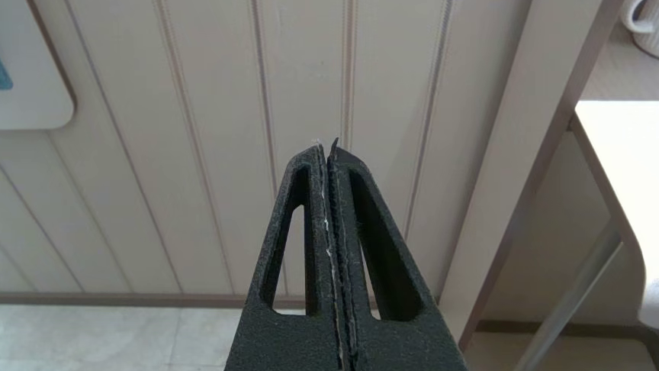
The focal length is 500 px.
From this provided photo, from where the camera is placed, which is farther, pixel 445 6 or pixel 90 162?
pixel 90 162

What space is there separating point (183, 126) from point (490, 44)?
0.47m

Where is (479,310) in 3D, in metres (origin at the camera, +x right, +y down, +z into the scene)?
(0.247, 0.208, 0.858)

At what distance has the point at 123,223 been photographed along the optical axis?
0.95m

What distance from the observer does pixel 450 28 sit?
2.177ft

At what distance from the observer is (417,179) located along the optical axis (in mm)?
872

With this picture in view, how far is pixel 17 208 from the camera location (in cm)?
90.7

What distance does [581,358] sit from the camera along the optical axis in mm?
1121

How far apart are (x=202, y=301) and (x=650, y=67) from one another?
96.3 centimetres

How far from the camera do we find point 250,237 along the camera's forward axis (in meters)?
0.99

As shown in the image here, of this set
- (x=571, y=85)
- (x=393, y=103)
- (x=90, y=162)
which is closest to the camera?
(x=571, y=85)

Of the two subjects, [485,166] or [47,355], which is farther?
[47,355]

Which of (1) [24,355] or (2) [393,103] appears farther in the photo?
(1) [24,355]

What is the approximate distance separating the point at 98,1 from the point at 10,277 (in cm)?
79.4

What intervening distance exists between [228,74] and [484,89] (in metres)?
0.37

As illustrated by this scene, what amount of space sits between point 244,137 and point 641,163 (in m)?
0.53

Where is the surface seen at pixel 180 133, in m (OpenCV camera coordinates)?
(-0.242, -0.083, 0.784)

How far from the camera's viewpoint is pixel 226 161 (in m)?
0.83

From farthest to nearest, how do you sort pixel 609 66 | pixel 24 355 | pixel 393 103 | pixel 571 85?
pixel 24 355, pixel 393 103, pixel 609 66, pixel 571 85

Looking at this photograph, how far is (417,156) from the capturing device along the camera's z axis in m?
0.83

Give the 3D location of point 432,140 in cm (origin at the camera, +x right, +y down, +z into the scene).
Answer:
(16.0, -7.1, 80.6)

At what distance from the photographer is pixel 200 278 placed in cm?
109.8

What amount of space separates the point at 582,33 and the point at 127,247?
88.8 centimetres
